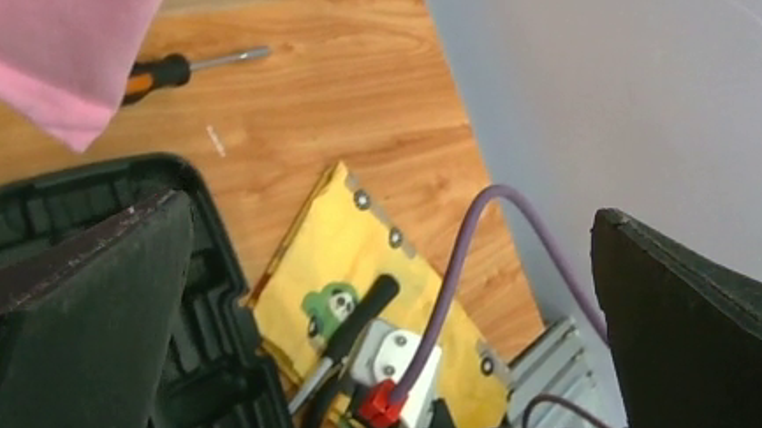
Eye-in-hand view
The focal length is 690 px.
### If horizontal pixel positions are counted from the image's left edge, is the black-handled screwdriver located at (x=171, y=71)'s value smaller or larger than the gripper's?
Smaller.

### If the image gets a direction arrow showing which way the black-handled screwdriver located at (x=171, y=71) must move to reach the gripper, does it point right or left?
Right.

